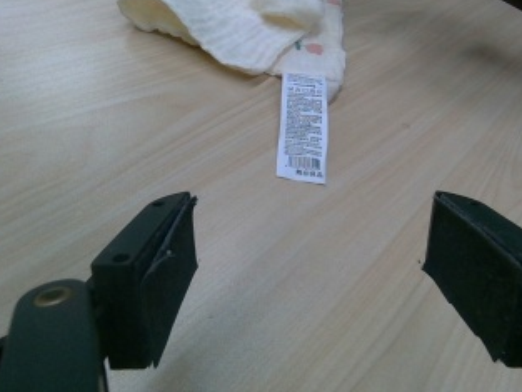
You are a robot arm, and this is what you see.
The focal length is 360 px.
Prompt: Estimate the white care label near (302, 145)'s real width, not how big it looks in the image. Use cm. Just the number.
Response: 2.8

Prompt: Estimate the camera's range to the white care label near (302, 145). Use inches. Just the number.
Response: 8.2

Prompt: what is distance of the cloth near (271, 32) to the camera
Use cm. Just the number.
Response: 27.1

